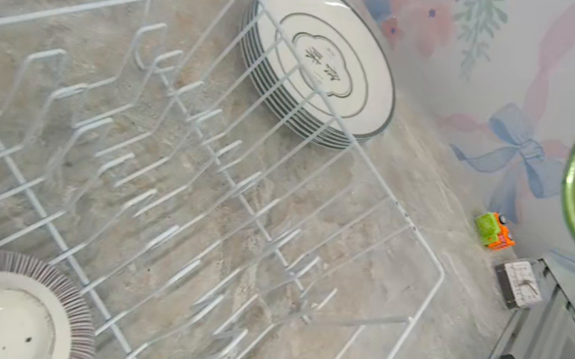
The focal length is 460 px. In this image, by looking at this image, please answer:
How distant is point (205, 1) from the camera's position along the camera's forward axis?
1.667 ft

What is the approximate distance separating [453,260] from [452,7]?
13.70 inches

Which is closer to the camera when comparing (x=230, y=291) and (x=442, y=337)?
(x=230, y=291)

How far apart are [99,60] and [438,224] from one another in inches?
17.13

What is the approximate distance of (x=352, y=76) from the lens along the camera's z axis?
55.7cm

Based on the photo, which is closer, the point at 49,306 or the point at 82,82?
the point at 49,306

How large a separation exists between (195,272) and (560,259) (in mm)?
585

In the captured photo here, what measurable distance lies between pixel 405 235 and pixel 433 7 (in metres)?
0.349

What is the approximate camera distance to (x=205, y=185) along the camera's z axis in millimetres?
416

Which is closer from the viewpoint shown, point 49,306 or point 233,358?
point 49,306

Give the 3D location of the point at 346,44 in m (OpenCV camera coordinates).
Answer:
(0.074, -0.158, 0.576)

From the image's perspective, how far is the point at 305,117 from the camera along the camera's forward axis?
18.17 inches

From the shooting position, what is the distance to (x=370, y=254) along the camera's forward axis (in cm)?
50.3

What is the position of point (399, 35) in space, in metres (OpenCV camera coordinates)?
(0.182, -0.217, 0.745)

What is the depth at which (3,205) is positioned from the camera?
315mm

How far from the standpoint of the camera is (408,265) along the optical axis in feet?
1.741

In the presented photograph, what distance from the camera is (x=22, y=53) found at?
36.6cm
